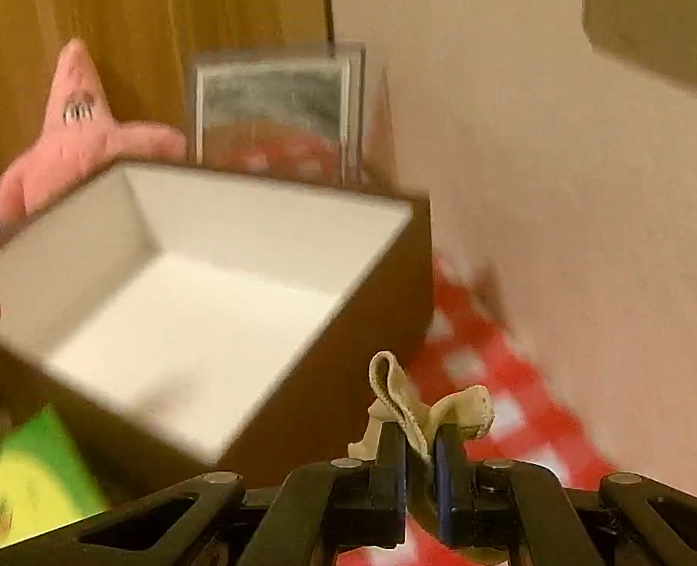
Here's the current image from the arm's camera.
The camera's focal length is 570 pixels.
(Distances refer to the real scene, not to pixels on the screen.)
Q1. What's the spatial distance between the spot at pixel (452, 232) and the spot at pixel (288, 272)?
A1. Around 15.2 cm, point to point.

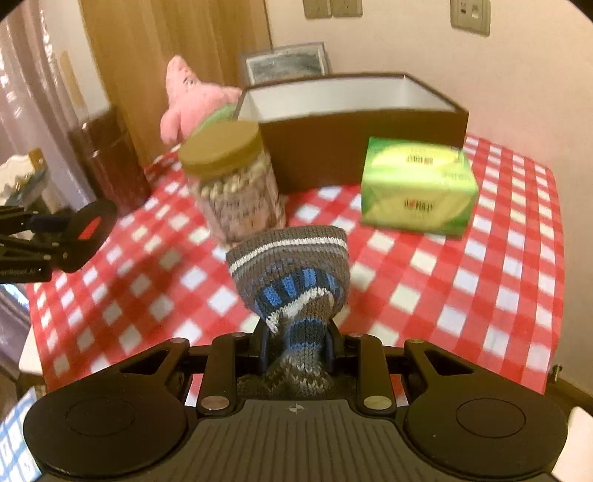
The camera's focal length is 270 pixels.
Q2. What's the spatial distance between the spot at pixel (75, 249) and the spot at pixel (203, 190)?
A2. Around 14.3 cm, point to point.

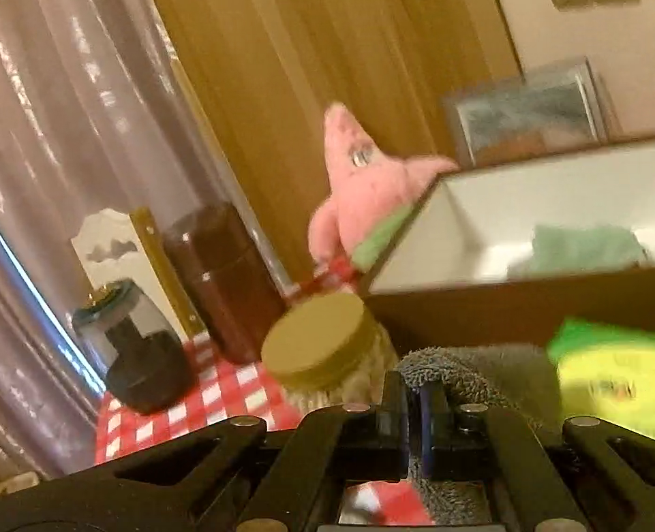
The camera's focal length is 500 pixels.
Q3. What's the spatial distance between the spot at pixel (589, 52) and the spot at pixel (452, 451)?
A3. Around 70.0 cm, point to point.

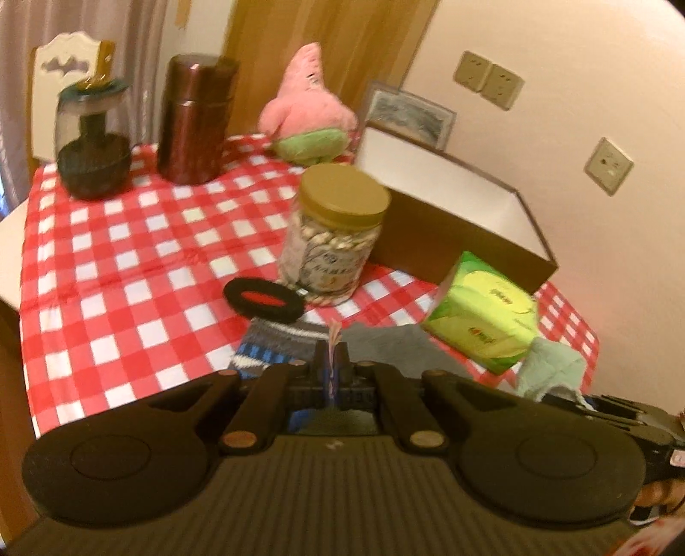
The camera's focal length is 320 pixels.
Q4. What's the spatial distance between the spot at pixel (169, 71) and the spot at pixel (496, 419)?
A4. Around 49.2 cm, point to point.

